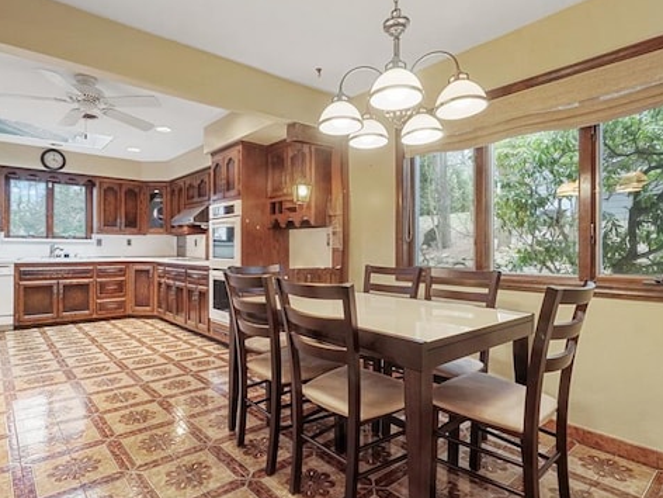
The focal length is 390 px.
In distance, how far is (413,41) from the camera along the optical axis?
270 centimetres

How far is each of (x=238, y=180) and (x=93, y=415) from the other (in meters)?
2.41

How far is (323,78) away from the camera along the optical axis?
321 centimetres

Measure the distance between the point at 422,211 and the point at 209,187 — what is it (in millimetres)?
2580

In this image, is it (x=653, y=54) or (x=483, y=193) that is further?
(x=483, y=193)

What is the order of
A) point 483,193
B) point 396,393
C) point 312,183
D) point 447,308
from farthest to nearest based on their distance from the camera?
point 312,183
point 483,193
point 447,308
point 396,393

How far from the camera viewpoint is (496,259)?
110 inches

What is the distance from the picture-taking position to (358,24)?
2437 millimetres

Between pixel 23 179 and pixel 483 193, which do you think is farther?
pixel 23 179

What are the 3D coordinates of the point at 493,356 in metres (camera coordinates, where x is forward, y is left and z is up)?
(2.71, -1.10, -0.73)

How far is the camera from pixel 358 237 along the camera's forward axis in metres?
3.58

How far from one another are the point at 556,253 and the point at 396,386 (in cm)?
150

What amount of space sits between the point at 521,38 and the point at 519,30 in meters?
0.06

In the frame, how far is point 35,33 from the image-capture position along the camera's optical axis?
2.07 meters

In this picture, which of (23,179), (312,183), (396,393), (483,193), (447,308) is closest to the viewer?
(396,393)

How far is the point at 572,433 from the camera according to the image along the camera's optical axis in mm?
2345

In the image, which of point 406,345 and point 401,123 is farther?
point 401,123

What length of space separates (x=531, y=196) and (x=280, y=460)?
2.24 metres

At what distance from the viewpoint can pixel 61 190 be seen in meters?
5.47

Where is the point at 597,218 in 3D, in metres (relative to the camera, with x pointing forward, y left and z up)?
(2.35, -1.55, 0.18)

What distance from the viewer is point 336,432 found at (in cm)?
195

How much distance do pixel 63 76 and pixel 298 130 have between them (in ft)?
5.86

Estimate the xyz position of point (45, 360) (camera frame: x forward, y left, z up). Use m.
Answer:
(3.52, 2.70, -1.05)
